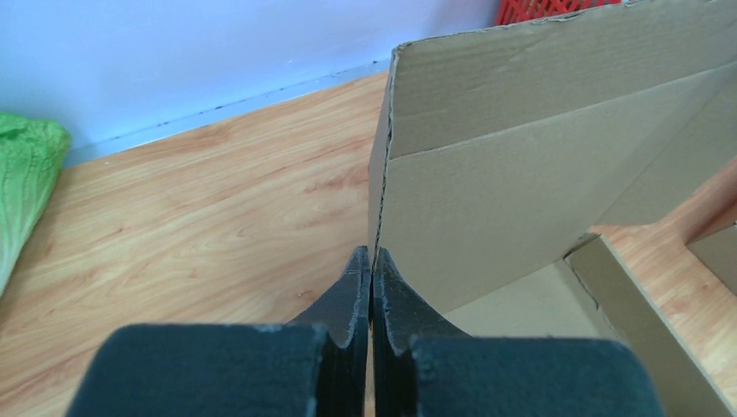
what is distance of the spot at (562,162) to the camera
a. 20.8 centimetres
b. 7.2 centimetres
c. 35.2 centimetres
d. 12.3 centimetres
a
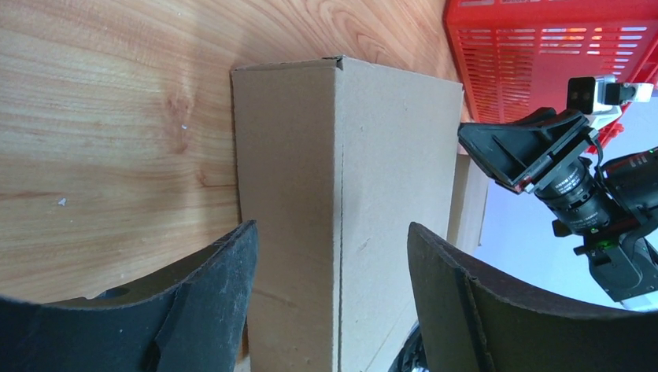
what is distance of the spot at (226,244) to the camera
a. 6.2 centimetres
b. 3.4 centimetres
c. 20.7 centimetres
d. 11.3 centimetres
d
